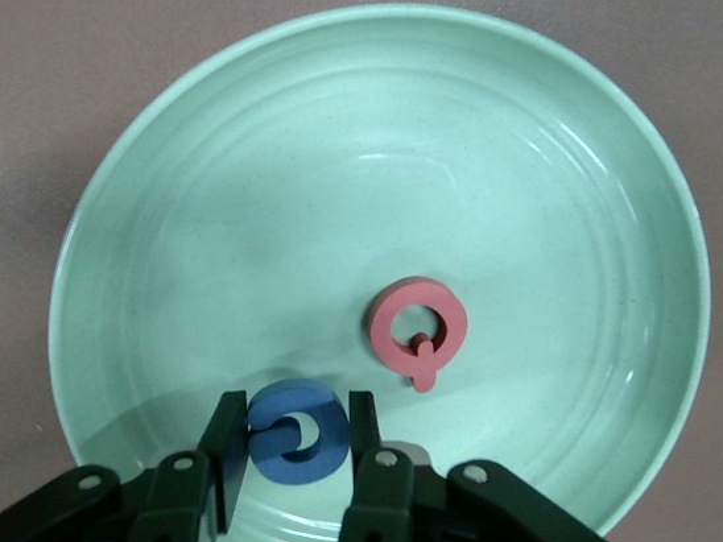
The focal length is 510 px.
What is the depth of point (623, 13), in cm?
16.3
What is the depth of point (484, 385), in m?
0.18
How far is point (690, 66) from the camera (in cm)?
16.8
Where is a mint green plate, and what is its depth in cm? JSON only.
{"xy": [366, 112], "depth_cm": 15.9}
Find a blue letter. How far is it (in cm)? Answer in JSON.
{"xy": [297, 431], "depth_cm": 15.0}
